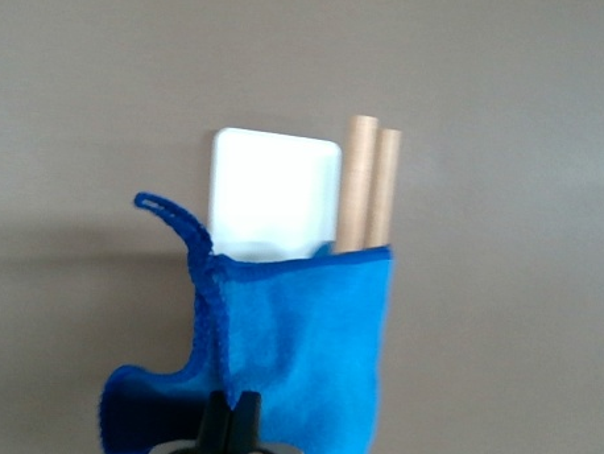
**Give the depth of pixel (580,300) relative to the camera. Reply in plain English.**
I'd estimate 63.7 centimetres.

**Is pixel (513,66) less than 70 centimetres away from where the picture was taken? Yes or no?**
Yes.

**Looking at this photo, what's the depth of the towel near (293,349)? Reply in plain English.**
19.0 centimetres.

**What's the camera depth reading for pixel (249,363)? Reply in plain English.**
Around 17.6 centimetres.

